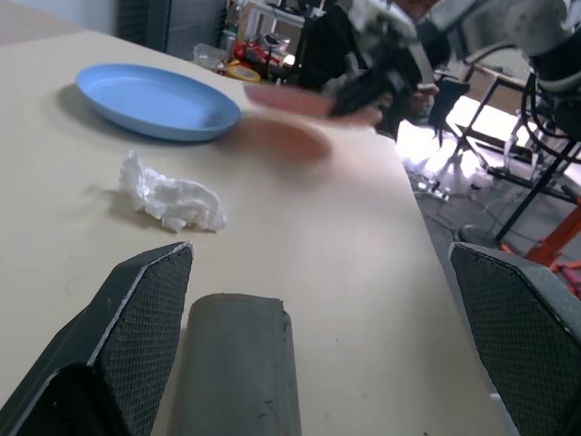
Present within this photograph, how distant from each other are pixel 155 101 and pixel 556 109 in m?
0.468

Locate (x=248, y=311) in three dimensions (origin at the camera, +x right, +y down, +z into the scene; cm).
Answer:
(-2.3, 5.1, 20.4)

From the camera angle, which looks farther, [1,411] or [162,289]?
[162,289]

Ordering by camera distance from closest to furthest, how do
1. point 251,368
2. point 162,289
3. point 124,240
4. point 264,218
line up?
point 162,289
point 251,368
point 124,240
point 264,218

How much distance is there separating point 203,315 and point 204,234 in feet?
0.369

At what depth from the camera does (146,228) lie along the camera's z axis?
0.284 meters

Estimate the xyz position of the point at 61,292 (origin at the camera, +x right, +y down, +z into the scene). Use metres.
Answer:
(-0.134, 0.044, 0.213)

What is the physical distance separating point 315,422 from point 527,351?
0.510 feet

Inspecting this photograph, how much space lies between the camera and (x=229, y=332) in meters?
0.190

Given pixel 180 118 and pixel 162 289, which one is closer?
pixel 162 289

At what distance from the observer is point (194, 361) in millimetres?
175

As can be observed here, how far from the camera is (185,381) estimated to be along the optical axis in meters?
0.167

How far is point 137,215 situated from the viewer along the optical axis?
29.3 centimetres

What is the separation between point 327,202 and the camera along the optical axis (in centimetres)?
40.5

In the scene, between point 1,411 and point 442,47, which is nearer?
point 1,411

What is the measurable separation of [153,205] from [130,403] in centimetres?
23.4

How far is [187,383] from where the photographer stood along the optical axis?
166 millimetres

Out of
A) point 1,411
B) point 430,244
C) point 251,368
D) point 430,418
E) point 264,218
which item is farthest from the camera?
point 430,244

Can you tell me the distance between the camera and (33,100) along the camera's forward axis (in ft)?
1.290

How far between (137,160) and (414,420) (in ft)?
0.874

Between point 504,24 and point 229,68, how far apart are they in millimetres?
930

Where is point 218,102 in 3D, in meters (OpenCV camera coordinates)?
(-0.101, -0.163, 0.521)

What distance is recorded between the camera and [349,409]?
8.24 inches
